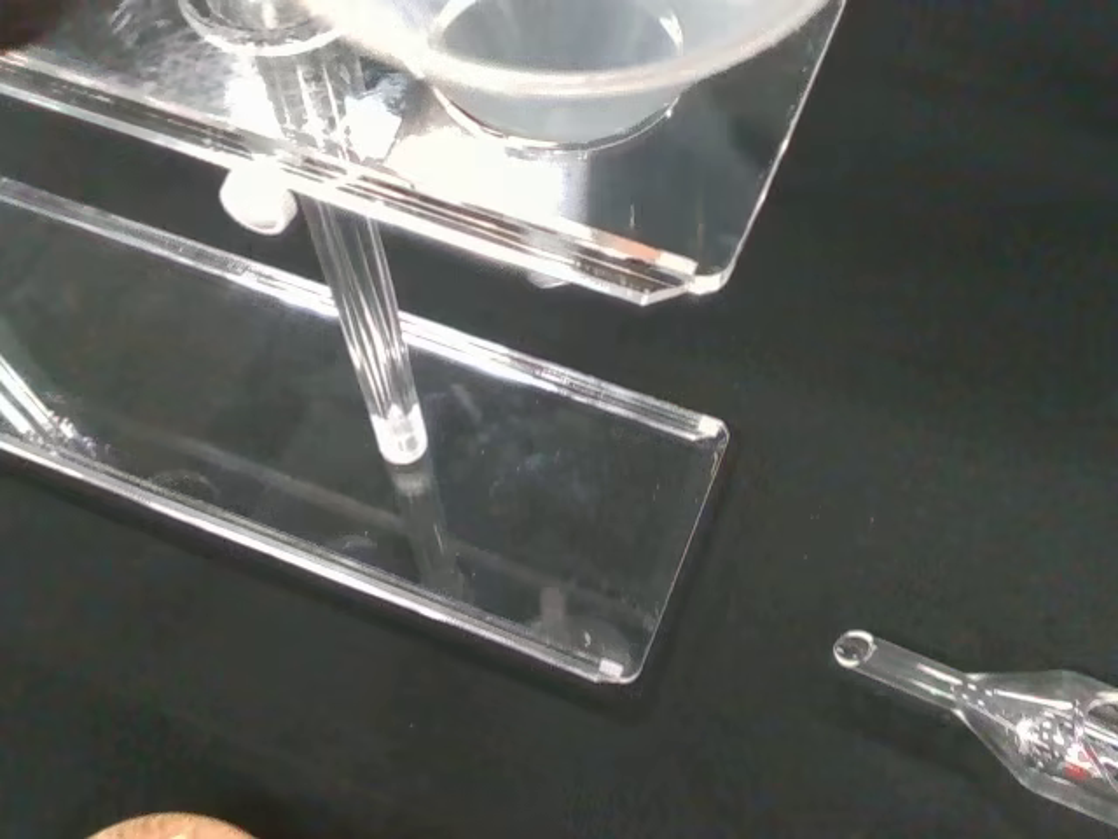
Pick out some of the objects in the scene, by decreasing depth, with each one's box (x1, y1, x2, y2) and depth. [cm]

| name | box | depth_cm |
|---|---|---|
| clear acrylic rack | [0, 0, 842, 683] | 34.3 |
| clear glass tube | [833, 631, 1118, 827] | 29.9 |
| clear glass tube | [302, 199, 428, 465] | 25.8 |
| clear plastic funnel | [302, 0, 825, 145] | 18.4 |

